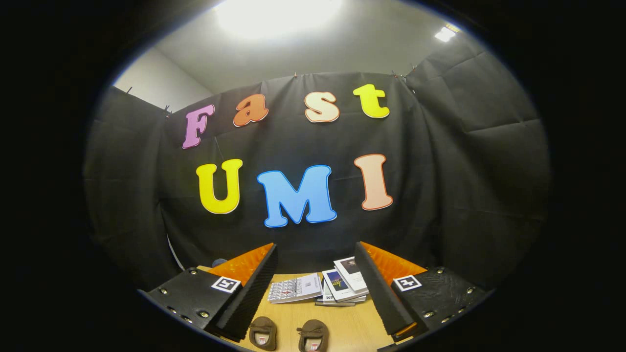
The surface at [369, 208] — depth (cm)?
It's roughly 70.7 cm from the lens.
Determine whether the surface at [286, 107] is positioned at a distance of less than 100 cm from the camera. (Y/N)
Y
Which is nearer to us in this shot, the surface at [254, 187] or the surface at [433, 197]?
That's the surface at [433, 197].
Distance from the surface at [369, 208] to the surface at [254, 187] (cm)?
~57.2 cm
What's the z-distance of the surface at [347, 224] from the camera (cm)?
The depth is 71.9 cm.
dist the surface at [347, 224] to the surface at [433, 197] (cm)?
They're about 43.6 cm apart.
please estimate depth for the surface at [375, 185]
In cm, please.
Approximately 71.2 cm.
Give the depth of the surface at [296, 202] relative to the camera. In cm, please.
Around 73.9 cm.
